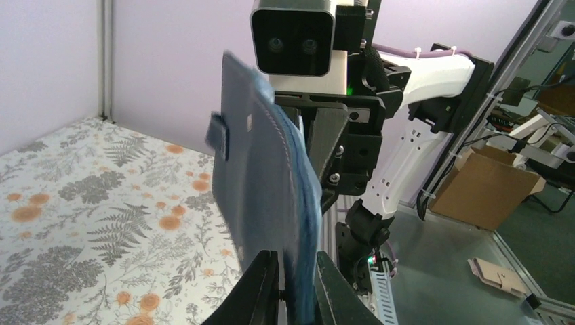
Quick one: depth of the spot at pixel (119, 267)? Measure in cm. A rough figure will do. 48 cm
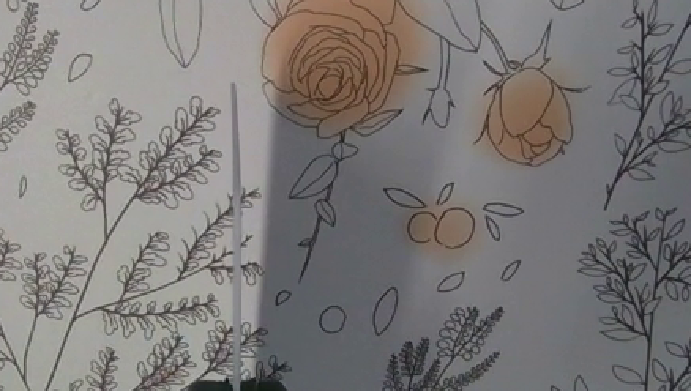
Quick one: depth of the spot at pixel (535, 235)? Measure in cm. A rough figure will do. 15 cm
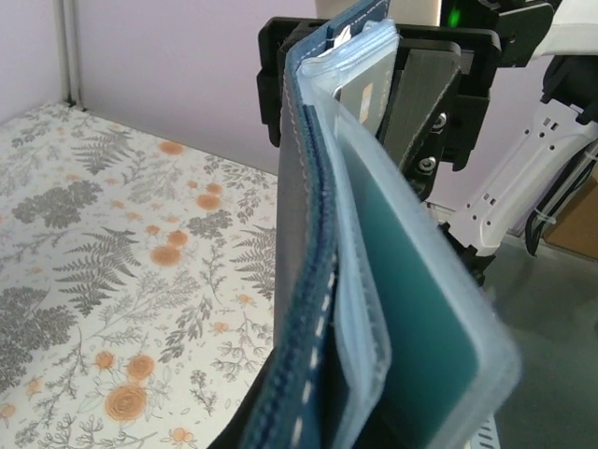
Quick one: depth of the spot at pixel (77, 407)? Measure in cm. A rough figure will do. 40 cm
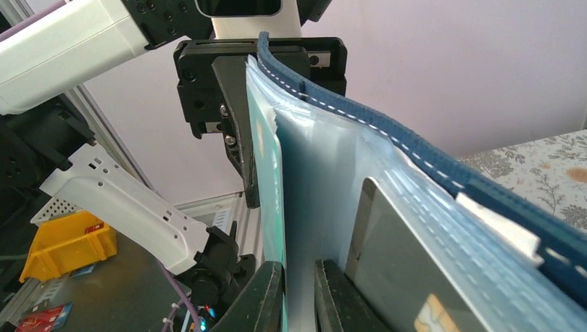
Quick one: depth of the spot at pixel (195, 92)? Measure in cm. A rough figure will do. 18 cm
